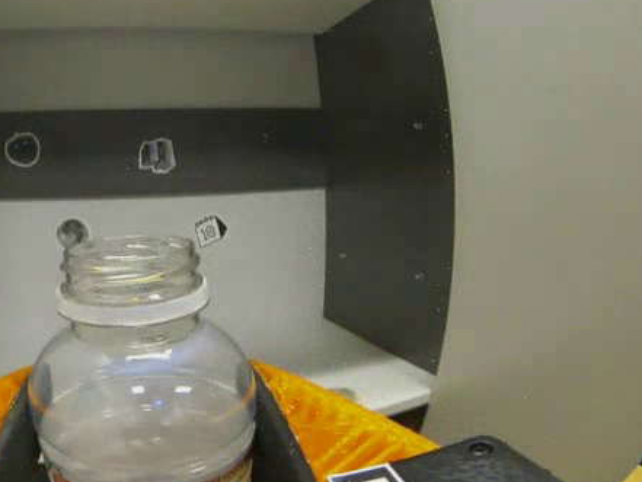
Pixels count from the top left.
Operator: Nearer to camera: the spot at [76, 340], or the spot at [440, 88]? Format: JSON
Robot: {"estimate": "spot at [76, 340]"}
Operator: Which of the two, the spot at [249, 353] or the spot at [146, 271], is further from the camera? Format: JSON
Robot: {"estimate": "spot at [249, 353]"}
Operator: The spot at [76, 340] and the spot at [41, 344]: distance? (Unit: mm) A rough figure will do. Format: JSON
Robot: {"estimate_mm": 484}
